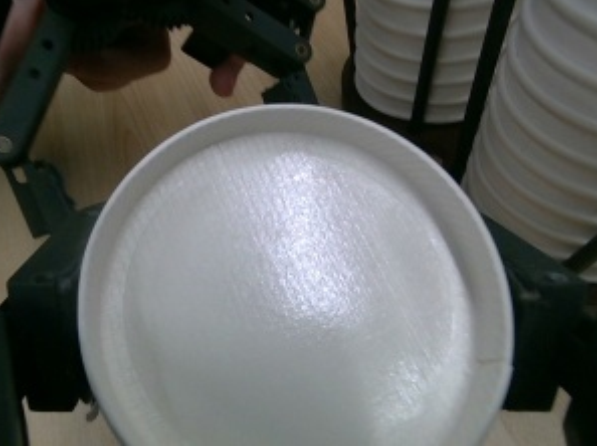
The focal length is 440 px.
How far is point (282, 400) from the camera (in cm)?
6.8
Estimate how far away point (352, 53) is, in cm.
26.8
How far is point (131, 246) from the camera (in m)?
0.076
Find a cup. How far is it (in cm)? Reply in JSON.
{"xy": [294, 288], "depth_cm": 7.4}
